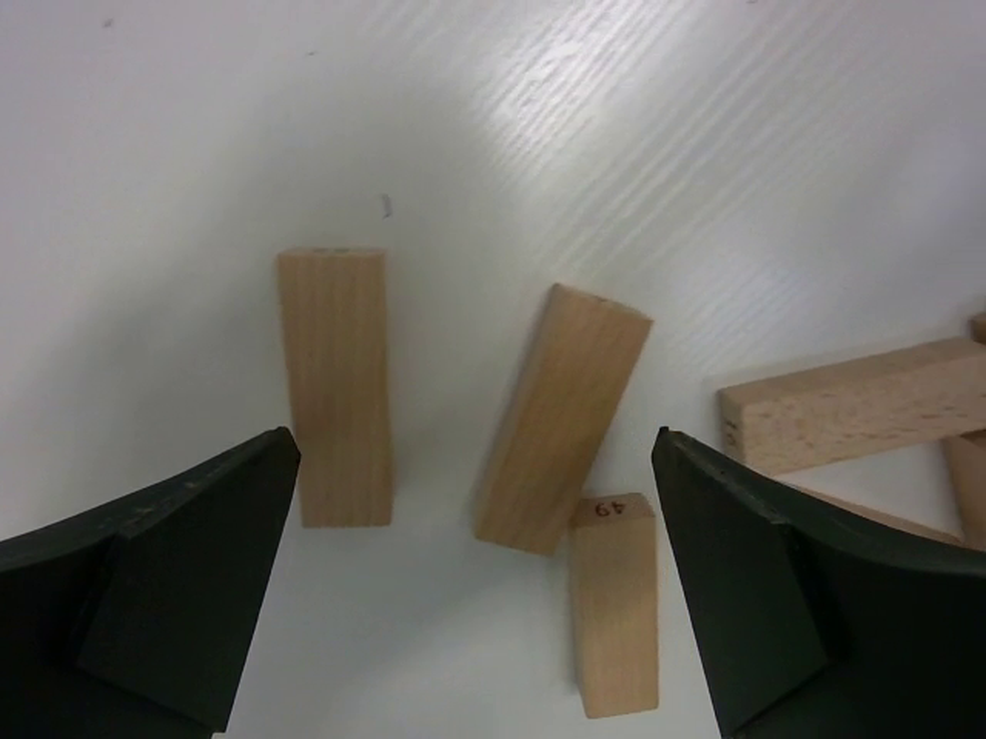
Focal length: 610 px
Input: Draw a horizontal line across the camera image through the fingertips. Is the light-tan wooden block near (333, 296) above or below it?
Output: The light-tan wooden block near (333, 296) appears above the fingertips in the camera image.
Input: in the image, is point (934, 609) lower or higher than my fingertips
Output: Point (934, 609) is lower in the image.
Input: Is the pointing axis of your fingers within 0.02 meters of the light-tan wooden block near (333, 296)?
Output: no
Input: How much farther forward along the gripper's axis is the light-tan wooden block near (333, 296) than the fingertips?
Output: Looks like 0.025 meters.
